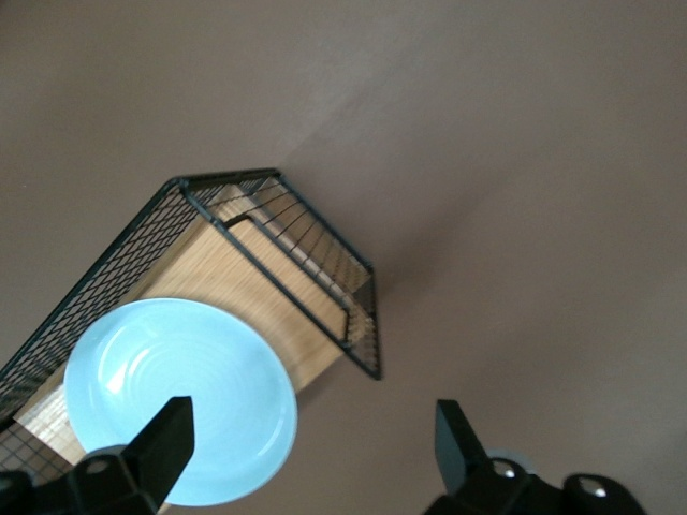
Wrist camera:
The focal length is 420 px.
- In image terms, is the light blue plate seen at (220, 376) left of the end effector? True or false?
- true
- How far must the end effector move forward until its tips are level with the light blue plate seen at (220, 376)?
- Something like 6.0 in.
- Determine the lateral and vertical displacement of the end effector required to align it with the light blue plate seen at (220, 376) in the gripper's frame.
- Move 3.3 in left and 1.9 in down.
